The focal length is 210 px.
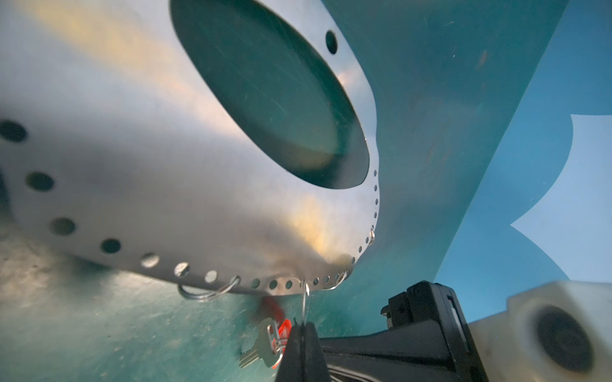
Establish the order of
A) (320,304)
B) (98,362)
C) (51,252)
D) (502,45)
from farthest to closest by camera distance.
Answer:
1. (502,45)
2. (320,304)
3. (98,362)
4. (51,252)

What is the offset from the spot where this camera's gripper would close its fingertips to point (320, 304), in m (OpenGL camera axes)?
(0.019, -0.030, -0.106)

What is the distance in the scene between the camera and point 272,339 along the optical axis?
0.463 ft

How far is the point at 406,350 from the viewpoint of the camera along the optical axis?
0.403 feet

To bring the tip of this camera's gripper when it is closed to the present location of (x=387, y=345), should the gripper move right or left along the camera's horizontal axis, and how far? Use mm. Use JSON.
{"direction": "right", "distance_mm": 50}

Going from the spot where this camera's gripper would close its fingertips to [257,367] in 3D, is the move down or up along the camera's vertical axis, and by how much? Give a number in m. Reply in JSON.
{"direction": "down", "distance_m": 0.066}

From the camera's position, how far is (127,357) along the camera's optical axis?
0.098 metres

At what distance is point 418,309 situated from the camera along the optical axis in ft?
0.489

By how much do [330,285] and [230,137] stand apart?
107mm

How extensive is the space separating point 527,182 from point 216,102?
0.606m

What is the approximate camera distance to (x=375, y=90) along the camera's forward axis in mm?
135

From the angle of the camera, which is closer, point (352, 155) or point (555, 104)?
point (352, 155)

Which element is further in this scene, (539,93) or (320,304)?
(539,93)

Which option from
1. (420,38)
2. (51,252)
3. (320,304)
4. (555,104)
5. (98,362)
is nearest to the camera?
(51,252)

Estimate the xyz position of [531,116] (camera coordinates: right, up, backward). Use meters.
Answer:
(0.440, 0.170, -0.409)

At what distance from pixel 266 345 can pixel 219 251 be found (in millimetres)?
83

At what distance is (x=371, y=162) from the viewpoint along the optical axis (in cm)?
15.7

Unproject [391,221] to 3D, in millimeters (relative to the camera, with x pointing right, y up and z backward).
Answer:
(98, -10, -230)

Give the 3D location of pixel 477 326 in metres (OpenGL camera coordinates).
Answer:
(0.106, -0.064, -0.128)

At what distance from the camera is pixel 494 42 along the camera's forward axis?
0.221m

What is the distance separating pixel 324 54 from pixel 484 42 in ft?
0.708

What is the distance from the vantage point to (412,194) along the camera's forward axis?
0.782ft

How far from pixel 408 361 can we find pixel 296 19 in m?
0.169

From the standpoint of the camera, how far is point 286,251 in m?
0.112

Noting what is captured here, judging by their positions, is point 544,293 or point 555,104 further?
point 555,104

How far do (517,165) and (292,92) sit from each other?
55.5 cm

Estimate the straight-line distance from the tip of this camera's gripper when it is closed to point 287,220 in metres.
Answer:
0.048
